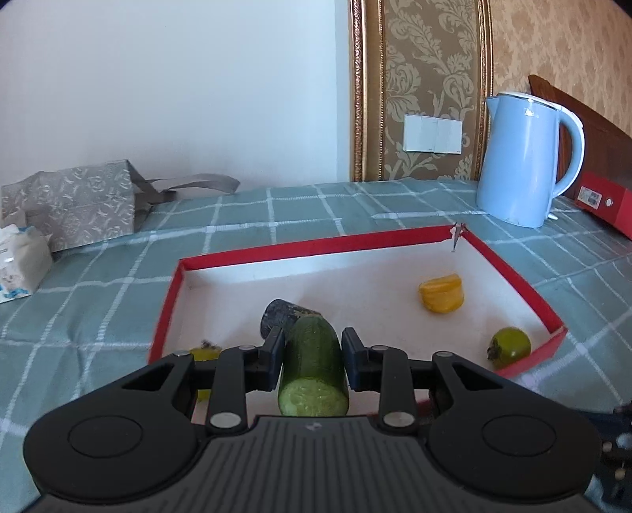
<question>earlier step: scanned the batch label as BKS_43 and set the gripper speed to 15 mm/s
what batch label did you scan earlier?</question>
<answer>the batch label was BKS_43.</answer>
<question>Which one is farther, camera-wise: the red tray at <514, 276> or pixel <104, 358>?</question>
<answer>Probably the red tray at <514, 276>.</answer>
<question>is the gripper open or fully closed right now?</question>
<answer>it's partly open, with a long green vegetable between its fingers.</answer>
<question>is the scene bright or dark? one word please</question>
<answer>bright</answer>
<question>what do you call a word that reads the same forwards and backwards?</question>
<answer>a palindrome</answer>
<question>What's the spatial distance between the red tray at <514, 276> and pixel <104, 358>?</question>
<answer>Estimated: 15.2 in.</answer>
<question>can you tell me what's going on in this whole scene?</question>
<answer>a black gripper is reaching over a table covered with a green-blue checked cloth, where a white tray with a red rim holds a few produce-like items. a light blue jug or kettle stands on the right, and a patterned grey bag lies on the left. behind the table there's a plain pale wall and a gold-framed patterned panel.</answer>
